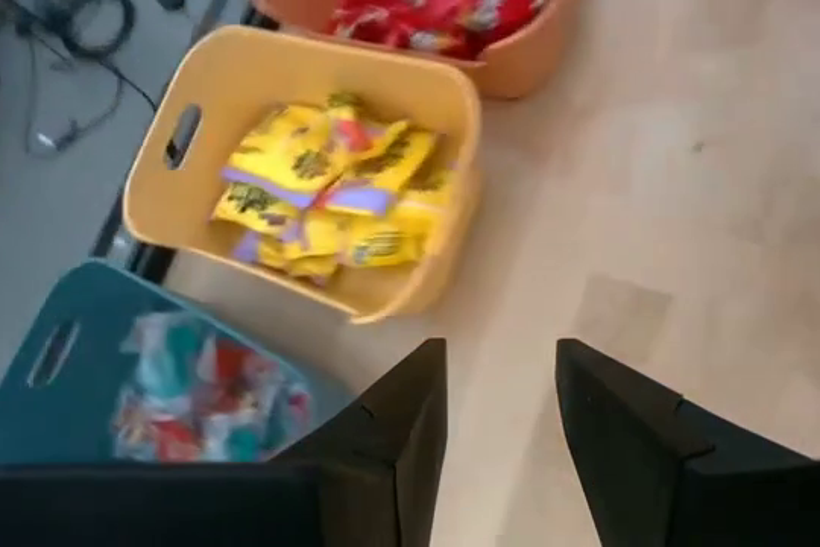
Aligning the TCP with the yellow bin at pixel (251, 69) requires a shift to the left.
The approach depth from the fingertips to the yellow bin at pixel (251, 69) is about twenty-five centimetres.
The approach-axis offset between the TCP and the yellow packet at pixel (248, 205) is twenty-three centimetres.
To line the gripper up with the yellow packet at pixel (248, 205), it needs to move sixteen centimetres left.
